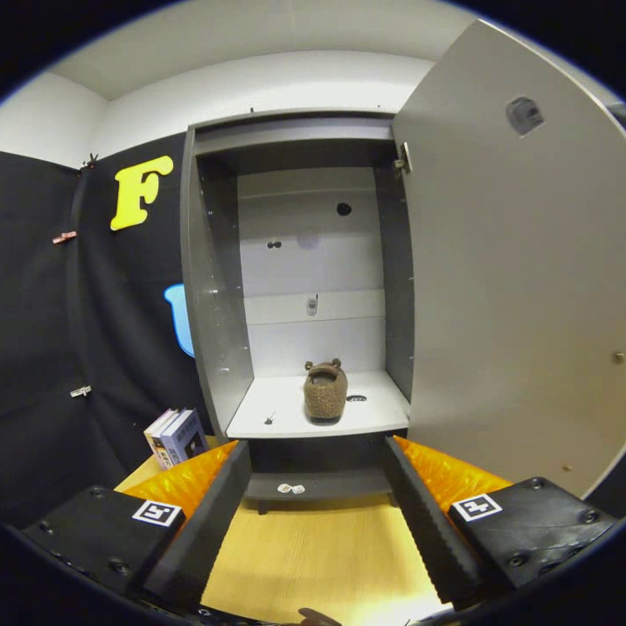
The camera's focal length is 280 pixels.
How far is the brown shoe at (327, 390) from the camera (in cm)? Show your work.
Actual size ≈ 7.6 cm
Edges: (303, 390), (347, 390)
Apparent size = 347 - 303 = 44 px
Distance = focal length · actual size / apparent size = 280 · 7.6 / 44 = 48.4 cm
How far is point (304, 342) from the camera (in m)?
0.704
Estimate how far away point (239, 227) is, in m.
0.643
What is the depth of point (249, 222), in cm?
64.1
